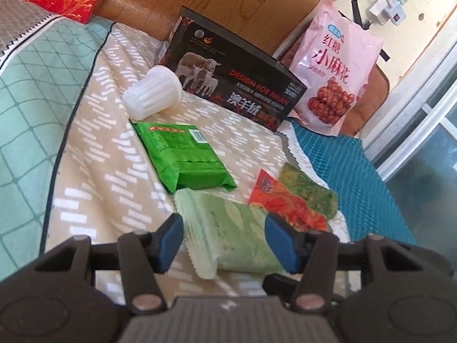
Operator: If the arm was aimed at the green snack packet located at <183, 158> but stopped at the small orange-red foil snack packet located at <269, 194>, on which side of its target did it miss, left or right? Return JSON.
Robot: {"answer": "right"}
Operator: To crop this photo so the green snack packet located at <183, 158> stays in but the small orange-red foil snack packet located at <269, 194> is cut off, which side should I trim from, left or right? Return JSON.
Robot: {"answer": "right"}
